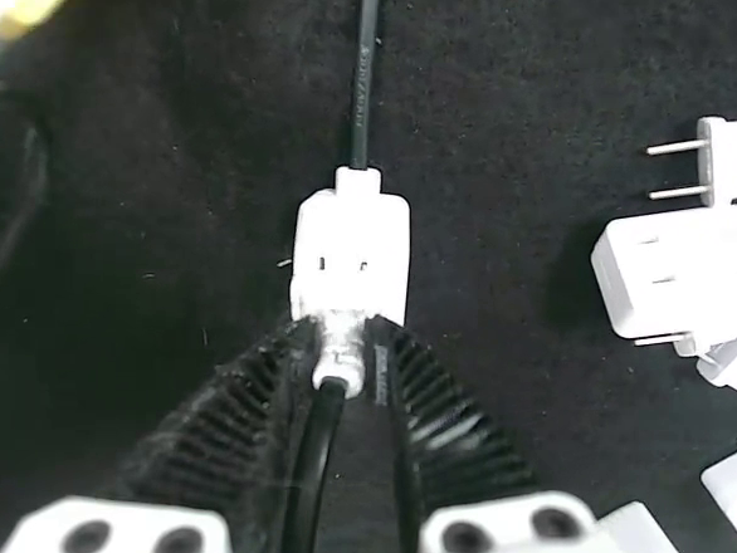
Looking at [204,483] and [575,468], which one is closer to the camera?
[204,483]

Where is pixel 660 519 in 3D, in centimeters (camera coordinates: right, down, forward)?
(11.1, 9.2, 21.9)

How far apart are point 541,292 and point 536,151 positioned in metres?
0.04

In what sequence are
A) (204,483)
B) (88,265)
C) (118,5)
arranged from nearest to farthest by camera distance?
(204,483), (118,5), (88,265)

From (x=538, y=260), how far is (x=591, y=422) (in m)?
0.07

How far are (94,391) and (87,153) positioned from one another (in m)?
0.08

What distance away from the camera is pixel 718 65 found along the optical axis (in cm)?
14.8

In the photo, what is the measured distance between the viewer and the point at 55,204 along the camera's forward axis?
0.16 metres

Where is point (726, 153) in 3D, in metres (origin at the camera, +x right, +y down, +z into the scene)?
(0.091, -0.031, 0.146)

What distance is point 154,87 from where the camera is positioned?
15.0cm

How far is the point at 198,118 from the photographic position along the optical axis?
15.3 centimetres

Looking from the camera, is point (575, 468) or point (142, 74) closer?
point (142, 74)

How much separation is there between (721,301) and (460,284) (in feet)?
0.22

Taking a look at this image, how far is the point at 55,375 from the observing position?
189mm

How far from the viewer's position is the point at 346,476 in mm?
209

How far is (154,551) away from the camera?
70 millimetres

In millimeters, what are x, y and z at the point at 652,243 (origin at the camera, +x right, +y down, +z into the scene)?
(74, -9, 149)

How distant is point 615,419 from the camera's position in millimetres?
198

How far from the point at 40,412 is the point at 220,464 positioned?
0.14 m

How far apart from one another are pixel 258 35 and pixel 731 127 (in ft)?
0.40

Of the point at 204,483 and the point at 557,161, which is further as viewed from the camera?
the point at 557,161

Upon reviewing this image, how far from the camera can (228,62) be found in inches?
5.78

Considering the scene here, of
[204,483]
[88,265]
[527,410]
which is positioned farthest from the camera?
[527,410]
